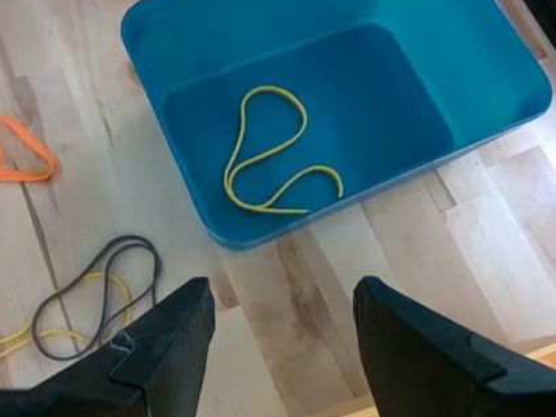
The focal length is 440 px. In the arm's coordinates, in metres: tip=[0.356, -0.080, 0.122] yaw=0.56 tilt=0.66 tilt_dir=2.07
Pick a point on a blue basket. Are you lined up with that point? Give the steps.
Blue basket: pixel (406, 66)
Going straight down, the gripper lands at: (255, 331)
Gap right in the picture ≈ 0.098 m
Gap up in the picture ≈ 0.168 m
Picture right, in the arm's axes = (cos(yaw), sin(yaw)) = (cos(0.56), sin(0.56)) = (0.847, 0.531)
Picture up, in the arm's axes = (-sin(yaw), cos(yaw)) = (-0.531, 0.847)
Move = gap right × picture right + gap up × picture up = 0.098 × (0.847, 0.531) + 0.168 × (-0.531, 0.847) = (-0.006, 0.194) m
Target = tip + move = (0.356, -0.080) + (-0.006, 0.194) = (0.350, 0.114) m
Length of the move = √((-0.006)² + 0.194²) = 0.194 m
Lined up (within 0.02 m)? 0.194 ≥ 0.02, so no
